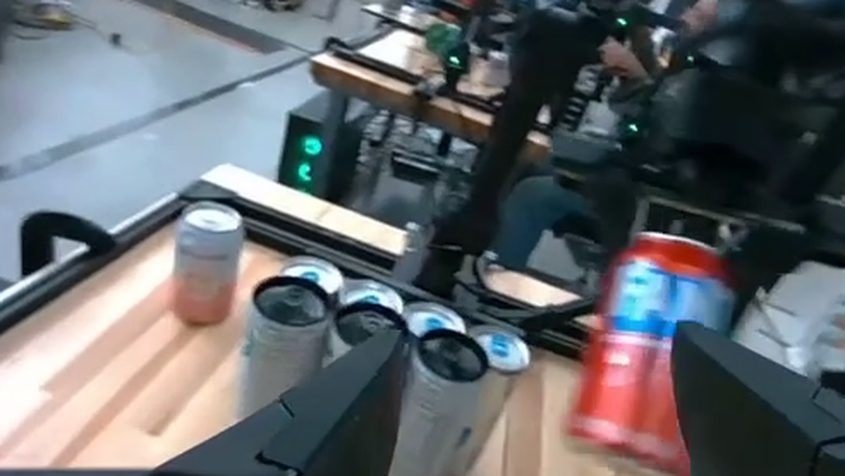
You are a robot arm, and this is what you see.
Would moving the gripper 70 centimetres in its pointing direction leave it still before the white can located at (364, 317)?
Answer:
No
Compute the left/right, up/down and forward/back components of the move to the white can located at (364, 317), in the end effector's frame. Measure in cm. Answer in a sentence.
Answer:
It's 8.9 centimetres to the left, 11.9 centimetres down and 26.1 centimetres forward.
